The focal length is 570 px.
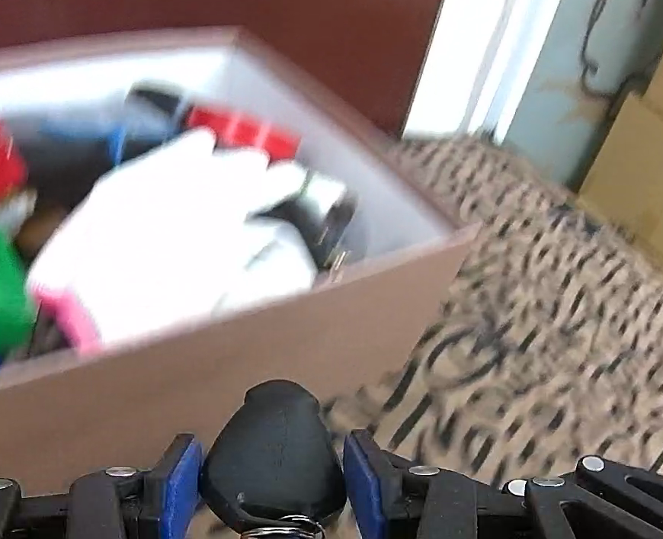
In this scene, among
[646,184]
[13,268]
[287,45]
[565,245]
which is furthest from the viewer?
[646,184]

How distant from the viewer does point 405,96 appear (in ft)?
2.071

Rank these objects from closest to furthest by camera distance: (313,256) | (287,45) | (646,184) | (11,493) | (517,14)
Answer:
(11,493) → (313,256) → (287,45) → (517,14) → (646,184)

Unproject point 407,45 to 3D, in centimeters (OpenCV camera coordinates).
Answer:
(8.6, -24.3, 58.3)

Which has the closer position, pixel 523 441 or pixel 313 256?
pixel 313 256

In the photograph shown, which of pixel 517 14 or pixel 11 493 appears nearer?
pixel 11 493

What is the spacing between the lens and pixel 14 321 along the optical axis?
0.195m

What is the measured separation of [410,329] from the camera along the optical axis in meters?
0.328

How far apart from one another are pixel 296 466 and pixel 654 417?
1.293 ft

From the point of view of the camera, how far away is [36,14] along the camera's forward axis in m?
0.327

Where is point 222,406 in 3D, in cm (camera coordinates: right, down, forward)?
(-5.0, 6.3, 25.2)

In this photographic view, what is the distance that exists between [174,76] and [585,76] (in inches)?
34.75

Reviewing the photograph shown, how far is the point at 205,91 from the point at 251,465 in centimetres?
36.4

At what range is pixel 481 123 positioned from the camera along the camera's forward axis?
0.847 meters

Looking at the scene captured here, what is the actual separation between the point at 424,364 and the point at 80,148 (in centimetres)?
25.5

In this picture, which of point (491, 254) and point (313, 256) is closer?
point (313, 256)

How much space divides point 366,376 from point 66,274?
19.1 centimetres

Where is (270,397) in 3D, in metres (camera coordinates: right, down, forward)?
(-0.016, 0.035, 0.154)

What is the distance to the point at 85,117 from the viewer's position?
309mm

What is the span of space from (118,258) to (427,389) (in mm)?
221

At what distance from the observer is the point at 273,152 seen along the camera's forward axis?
0.336 m

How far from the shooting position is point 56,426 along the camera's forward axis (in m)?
0.185

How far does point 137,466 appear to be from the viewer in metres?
0.246
